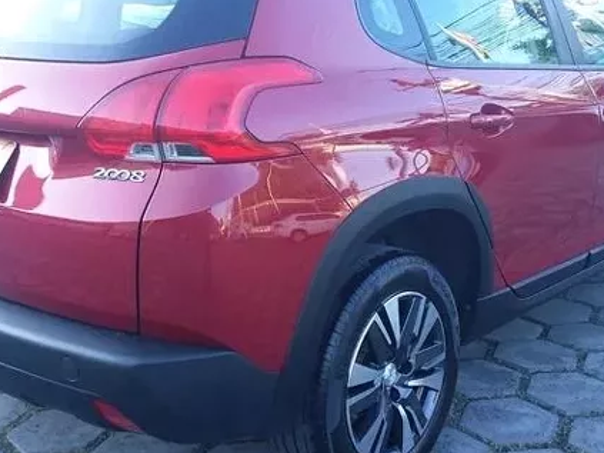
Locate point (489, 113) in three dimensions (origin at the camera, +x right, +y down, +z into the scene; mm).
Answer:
(567, -342, 2697)

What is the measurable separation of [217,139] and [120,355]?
1.76 feet

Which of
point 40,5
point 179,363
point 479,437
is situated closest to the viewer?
point 179,363

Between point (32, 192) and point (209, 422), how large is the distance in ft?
2.29

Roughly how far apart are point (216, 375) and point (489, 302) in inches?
46.0

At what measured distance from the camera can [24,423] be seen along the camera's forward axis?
301 cm

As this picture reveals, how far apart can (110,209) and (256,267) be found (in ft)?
1.18

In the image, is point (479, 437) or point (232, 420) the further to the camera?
point (479, 437)

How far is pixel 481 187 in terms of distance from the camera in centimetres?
271

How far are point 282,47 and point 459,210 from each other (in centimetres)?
79

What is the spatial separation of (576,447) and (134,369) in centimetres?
155

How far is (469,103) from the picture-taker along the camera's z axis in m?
2.62

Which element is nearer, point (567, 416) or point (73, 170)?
point (73, 170)

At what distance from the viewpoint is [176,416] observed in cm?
209

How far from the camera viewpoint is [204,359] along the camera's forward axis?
6.77 ft

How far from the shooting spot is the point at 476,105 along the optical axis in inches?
104

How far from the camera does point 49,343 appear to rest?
2.11 metres

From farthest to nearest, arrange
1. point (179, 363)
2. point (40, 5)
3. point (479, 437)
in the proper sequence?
1. point (479, 437)
2. point (40, 5)
3. point (179, 363)

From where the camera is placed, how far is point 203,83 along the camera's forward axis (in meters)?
2.03

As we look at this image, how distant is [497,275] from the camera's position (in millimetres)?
2919

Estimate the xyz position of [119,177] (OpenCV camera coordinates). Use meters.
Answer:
(-0.42, -0.11, 2.03)

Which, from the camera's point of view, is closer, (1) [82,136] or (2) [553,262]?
(1) [82,136]

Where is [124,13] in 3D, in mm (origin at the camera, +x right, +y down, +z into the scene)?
(-451, -542, 2259)
